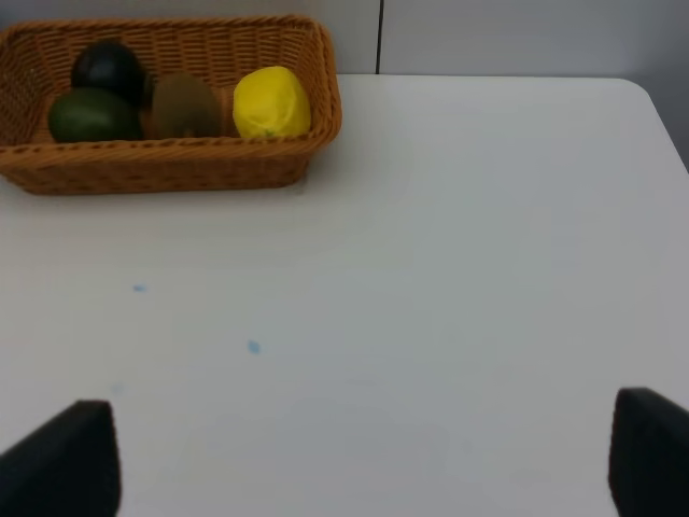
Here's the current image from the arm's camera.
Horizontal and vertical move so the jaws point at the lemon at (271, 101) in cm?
left 5.4cm and up 0.3cm
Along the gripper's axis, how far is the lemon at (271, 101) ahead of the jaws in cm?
about 37.4cm
